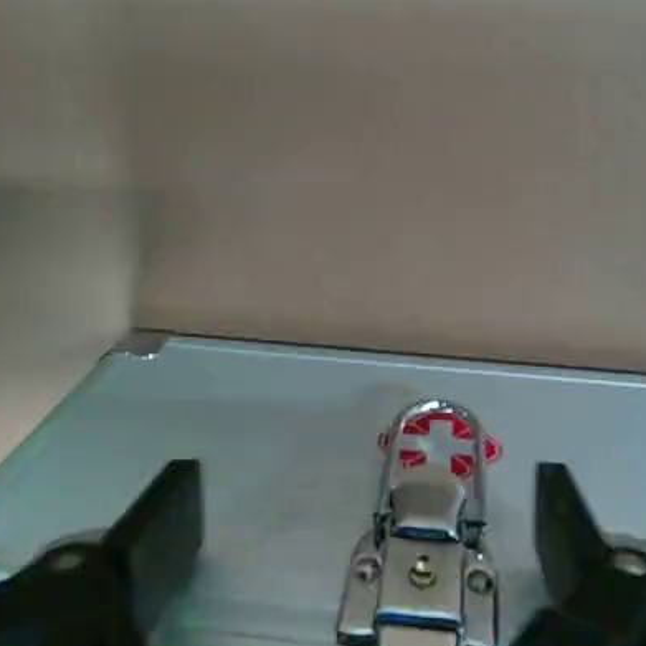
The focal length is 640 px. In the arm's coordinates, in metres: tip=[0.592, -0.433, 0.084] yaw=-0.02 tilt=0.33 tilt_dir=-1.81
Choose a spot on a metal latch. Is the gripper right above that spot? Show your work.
Metal latch: pixel (423, 582)
Where the gripper would land: (404, 310)
Offset right in the picture ~ 0.014 m
Offset up in the picture ~ -0.008 m
Picture right, in the arm's axes = (cos(yaw), sin(yaw)) = (cos(-0.02), sin(-0.02)) = (1.000, -0.020)
Picture up, in the arm's axes = (-sin(yaw), cos(yaw)) = (0.020, 1.000)
Move = offset right * picture right + offset up * picture up = 0.014 * (1.000, -0.020) + (-0.008) * (0.020, 1.000) = (0.014, -0.008) m
Target = tip + move = (0.592, -0.433) + (0.014, -0.008) = (0.606, -0.441) m
Length of the move = sqrt(0.014**2 + (-0.008)**2) = 0.016 m
Lined up (within 0.02 m)? 0.016 < 0.02, so yes
